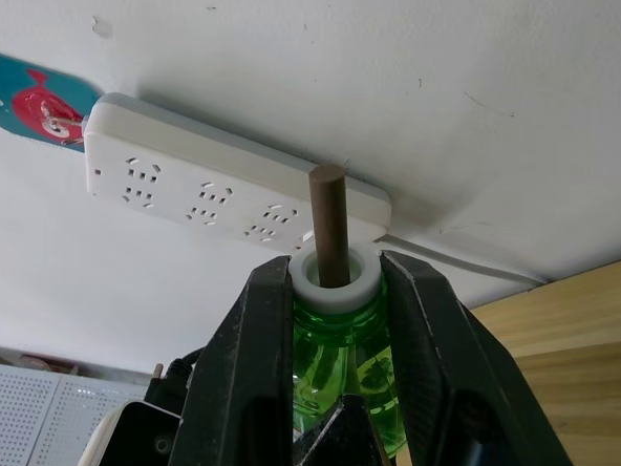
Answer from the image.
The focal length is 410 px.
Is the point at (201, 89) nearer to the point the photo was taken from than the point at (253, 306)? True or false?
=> False
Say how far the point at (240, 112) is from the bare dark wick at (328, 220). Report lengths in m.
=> 0.165 meters
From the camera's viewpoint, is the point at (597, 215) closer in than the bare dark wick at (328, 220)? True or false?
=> False
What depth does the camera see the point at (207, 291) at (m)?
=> 0.457 meters
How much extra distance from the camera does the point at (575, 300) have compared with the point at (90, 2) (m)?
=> 0.133 meters
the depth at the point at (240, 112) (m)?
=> 0.229 meters
